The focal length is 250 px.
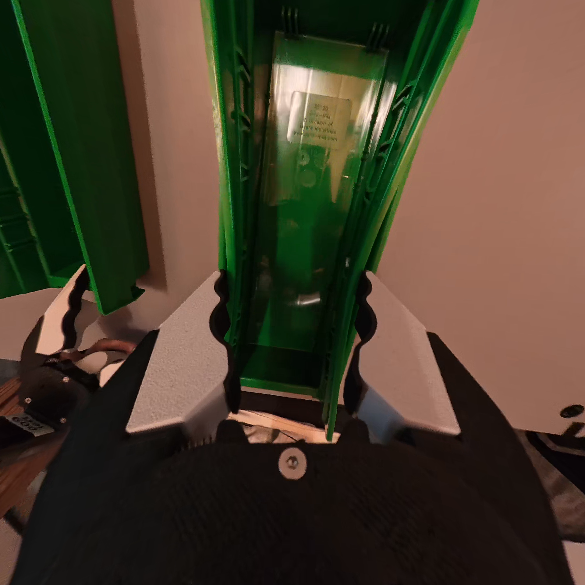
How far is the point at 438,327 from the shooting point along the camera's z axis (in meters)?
0.35

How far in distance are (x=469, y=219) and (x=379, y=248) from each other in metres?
0.22

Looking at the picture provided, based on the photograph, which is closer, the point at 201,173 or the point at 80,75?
the point at 80,75

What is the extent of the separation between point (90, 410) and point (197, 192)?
26.0 cm

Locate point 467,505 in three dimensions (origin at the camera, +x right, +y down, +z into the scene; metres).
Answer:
(0.032, 0.038, 0.044)

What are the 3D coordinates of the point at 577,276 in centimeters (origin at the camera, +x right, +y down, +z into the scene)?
(35.1, -2.0, 30.2)

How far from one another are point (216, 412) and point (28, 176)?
32.1 centimetres

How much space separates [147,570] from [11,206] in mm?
327

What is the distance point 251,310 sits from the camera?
0.23m

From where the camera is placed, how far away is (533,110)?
0.23 m

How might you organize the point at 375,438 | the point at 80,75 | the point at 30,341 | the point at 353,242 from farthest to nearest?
the point at 30,341 > the point at 80,75 > the point at 353,242 > the point at 375,438

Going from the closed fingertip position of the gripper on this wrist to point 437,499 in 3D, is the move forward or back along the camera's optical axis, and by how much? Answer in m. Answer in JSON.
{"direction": "back", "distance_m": 0.108}

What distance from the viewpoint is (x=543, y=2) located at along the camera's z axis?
0.19 metres

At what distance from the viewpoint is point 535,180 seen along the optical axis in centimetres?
25.4

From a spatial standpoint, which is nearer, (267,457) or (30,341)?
(267,457)

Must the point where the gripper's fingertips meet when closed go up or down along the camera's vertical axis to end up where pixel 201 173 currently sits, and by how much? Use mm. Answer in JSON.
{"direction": "up", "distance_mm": 114}

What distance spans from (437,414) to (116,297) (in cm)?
29.3

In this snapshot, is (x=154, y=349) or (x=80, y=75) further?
(x=80, y=75)

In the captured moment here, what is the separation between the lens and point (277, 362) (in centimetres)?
22.9

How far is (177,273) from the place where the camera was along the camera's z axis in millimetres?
323

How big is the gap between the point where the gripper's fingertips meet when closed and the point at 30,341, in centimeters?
30.1

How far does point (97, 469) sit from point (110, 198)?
251mm

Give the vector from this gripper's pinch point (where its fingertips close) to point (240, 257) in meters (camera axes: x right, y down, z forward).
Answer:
(-0.033, -0.007, 0.001)

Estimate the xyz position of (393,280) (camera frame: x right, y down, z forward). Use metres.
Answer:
(0.130, -0.015, 0.316)

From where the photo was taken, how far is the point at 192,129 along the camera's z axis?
0.804 feet

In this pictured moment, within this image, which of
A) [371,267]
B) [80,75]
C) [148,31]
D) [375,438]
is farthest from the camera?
[148,31]

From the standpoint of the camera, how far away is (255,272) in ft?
0.69
